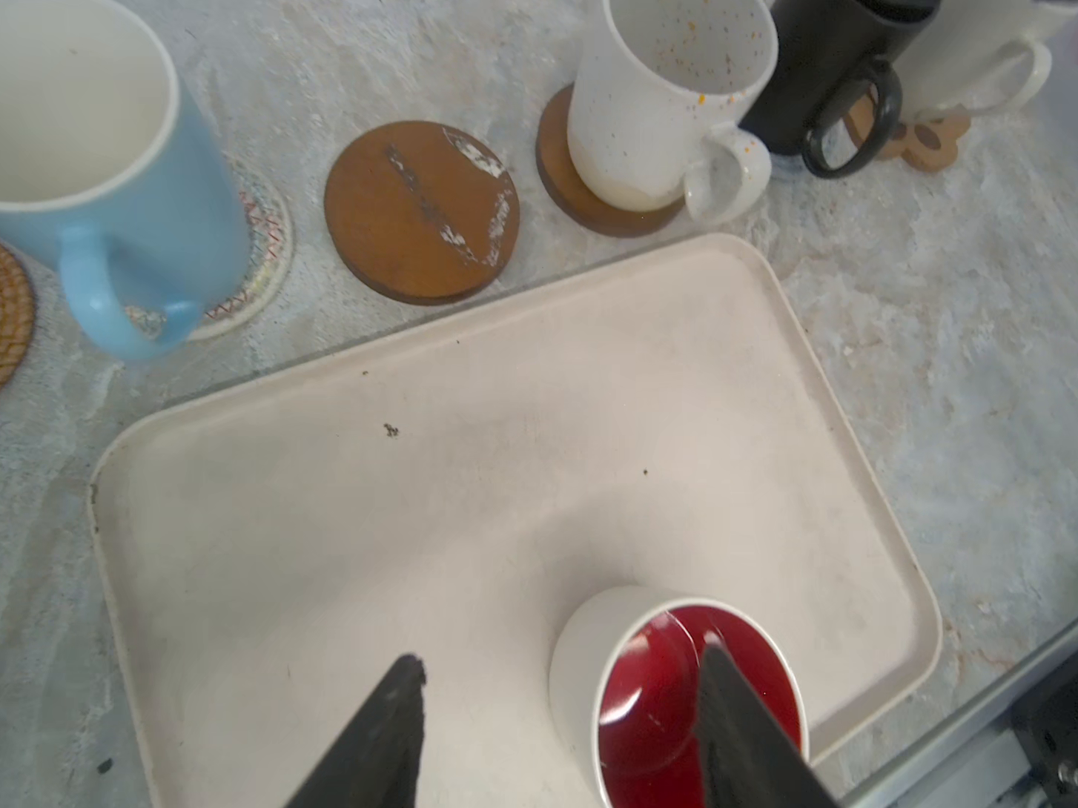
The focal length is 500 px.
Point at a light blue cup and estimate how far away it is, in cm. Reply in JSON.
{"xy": [27, 106], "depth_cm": 18.9}
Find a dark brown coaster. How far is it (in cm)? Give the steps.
Location: (418, 202)
Endpoints: (325, 212), (518, 212)
Span in the image = 518 - 325 = 193 px
Real span ~ 10.8 cm
Depth = focal length * real span / span in the image = 500 * 10.8 / 193 = 28.0 cm
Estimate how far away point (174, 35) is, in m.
0.297
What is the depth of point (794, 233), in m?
0.353
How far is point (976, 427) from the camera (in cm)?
34.2
